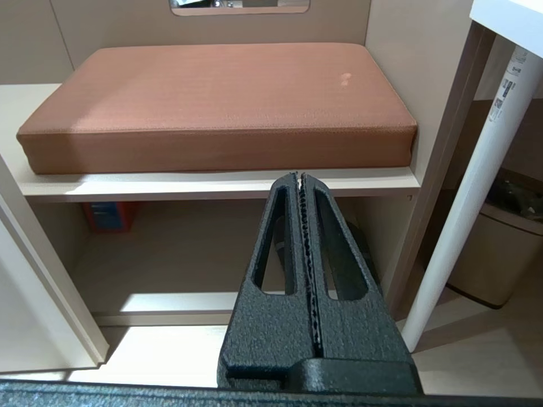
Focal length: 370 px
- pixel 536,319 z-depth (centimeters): 90.0
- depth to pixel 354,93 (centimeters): 69.1
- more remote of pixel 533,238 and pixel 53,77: pixel 53,77
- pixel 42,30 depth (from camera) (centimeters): 90.2
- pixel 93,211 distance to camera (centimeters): 98.4
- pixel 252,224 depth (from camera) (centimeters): 106.1
